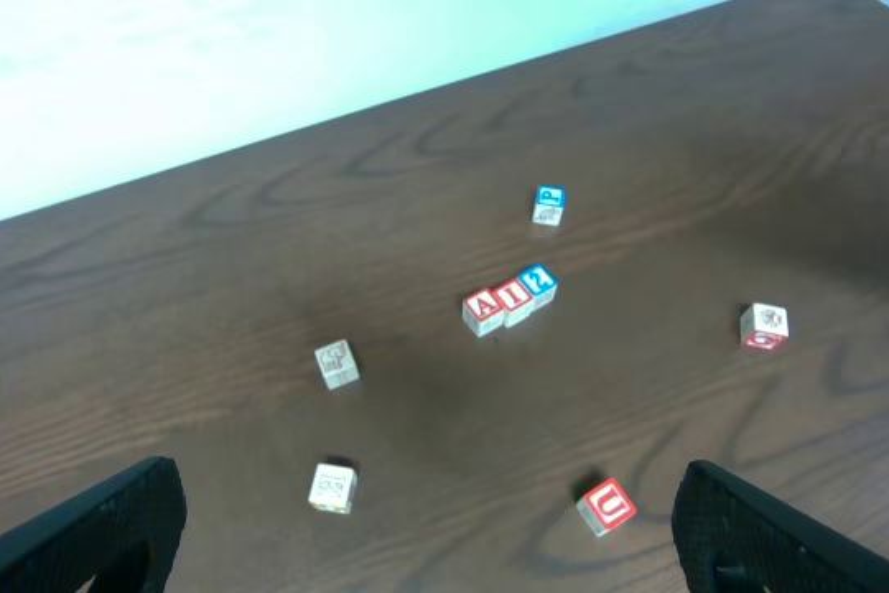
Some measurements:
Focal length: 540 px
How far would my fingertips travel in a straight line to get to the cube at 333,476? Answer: 358 mm
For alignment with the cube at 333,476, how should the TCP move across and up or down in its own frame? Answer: 72 mm left; 246 mm down
